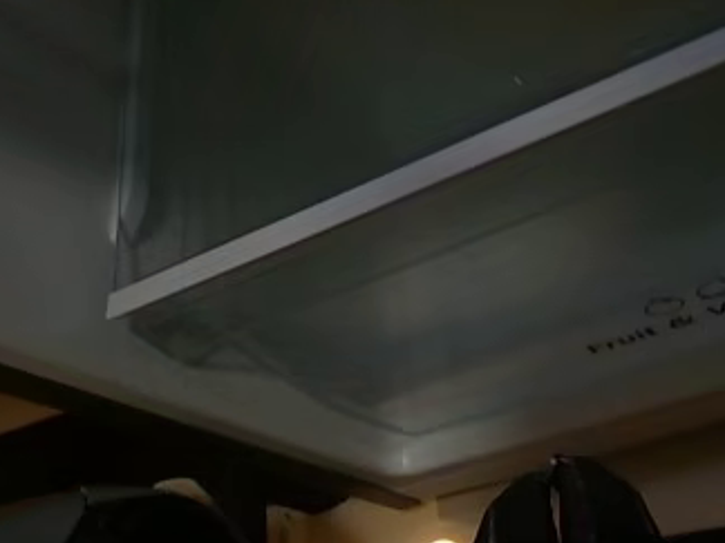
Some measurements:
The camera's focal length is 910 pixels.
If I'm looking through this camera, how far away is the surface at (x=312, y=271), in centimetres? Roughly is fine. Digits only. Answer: 34
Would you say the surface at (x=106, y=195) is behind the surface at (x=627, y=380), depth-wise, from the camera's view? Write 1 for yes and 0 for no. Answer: 0
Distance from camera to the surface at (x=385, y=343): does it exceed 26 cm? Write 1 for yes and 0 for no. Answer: 1
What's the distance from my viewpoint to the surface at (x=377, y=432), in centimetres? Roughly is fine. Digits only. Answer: 52
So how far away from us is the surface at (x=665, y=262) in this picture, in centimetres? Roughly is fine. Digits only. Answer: 37
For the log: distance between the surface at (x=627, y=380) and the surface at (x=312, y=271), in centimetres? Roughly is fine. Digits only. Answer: 21
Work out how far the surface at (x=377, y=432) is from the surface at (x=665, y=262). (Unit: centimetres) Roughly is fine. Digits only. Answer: 22
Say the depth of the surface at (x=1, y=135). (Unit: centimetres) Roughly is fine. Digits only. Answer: 37
